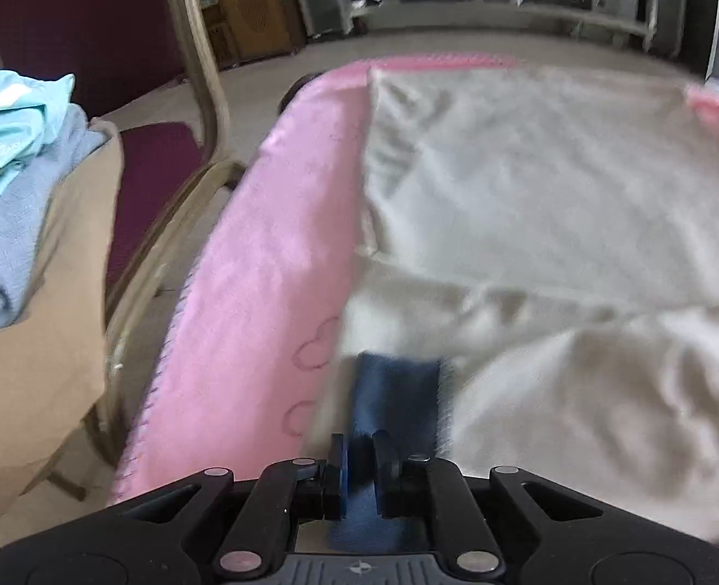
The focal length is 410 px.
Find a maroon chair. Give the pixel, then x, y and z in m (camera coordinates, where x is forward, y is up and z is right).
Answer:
(103, 50), at (0.340, 0.295, -0.292)

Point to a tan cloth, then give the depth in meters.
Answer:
(14,344), 0.155 meters

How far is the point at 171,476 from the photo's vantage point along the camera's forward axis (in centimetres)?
17.4

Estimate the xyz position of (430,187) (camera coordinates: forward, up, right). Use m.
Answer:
(0.275, 0.074, 0.049)

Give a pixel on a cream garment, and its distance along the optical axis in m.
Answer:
(548, 180), 0.266 m

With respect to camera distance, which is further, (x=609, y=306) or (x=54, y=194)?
(x=54, y=194)

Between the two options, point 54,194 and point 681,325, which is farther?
point 54,194

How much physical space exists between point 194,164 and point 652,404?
39.5 cm

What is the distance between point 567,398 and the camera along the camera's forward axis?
0.520 ft

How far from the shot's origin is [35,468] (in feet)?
0.51

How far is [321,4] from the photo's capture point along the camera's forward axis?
1761 millimetres

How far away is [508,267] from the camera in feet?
0.71

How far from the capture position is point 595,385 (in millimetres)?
159

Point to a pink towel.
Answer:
(271,267)

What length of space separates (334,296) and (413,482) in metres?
0.14

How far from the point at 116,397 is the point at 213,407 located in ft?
0.26

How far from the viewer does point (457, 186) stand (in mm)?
273

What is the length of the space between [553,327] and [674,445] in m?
0.08

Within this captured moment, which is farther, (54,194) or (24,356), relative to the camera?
(54,194)

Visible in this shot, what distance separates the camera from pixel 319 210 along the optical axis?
28.4 centimetres

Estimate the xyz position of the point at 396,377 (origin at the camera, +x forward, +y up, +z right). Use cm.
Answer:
(17.6, -3.7, 1.6)
